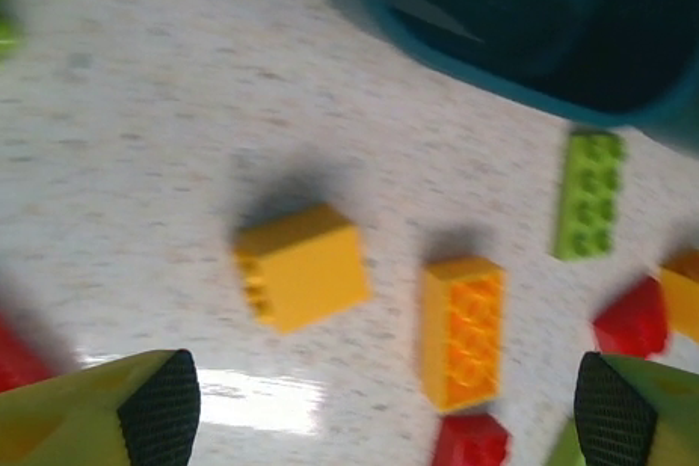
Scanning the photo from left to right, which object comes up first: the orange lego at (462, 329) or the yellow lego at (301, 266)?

The yellow lego

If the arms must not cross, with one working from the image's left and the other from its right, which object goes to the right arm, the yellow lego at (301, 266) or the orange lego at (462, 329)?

The orange lego

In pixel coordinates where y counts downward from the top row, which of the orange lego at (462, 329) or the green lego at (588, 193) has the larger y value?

The orange lego

